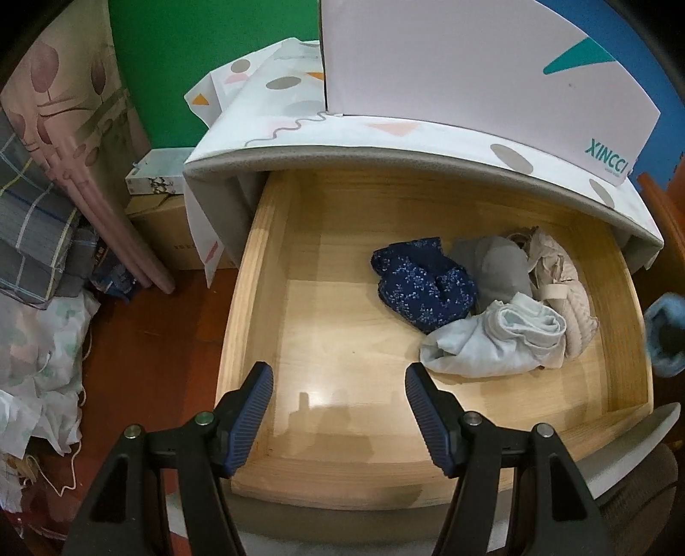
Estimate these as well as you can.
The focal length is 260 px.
Next, the distance between the surface at (212, 323) and the surface at (500, 267). Give it in millimeters.
573
What's the camera's distance to the surface at (422, 279)? Give it in millimeters.
204
Range to the surface at (361, 367)? Give it in millimeters.
209
Any idea how far the surface at (361, 367) is from the surface at (422, 279)? Give it in millimeters.
87
I need the actual distance from the surface at (262, 480) to the surface at (334, 332), not the on-screen one. Give it in millimeters.
136
